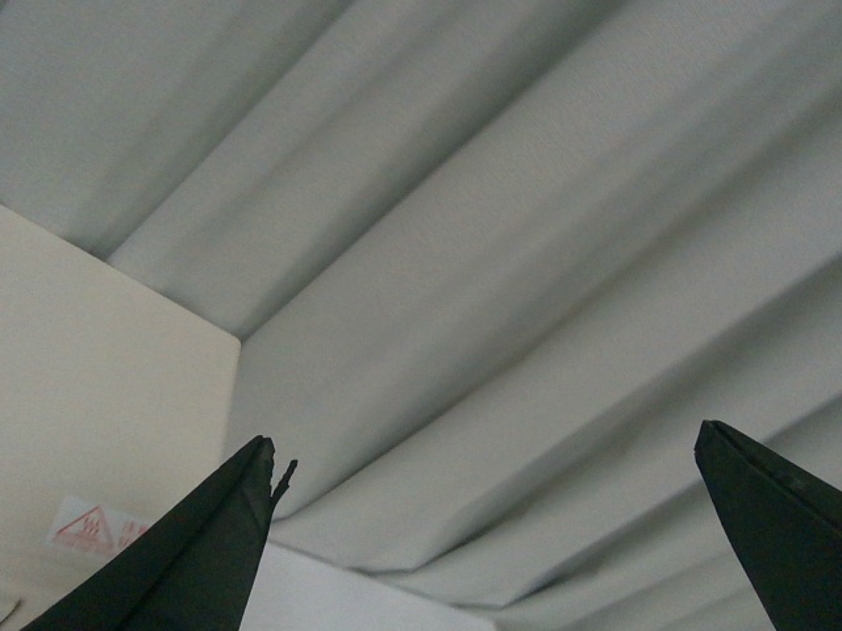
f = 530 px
- How far to the side of the end effector does the red warning label at (98, 527) lie? Roughly is fine.
- 0.14 meters left
- Up-down offset from the TCP line to the red warning label at (98, 527), per the wrist camera? Roughly is fine.
- 0.11 meters down
- At what distance from the camera does the red warning label at (98, 527) appear? Roughly is fine.
- 0.21 meters
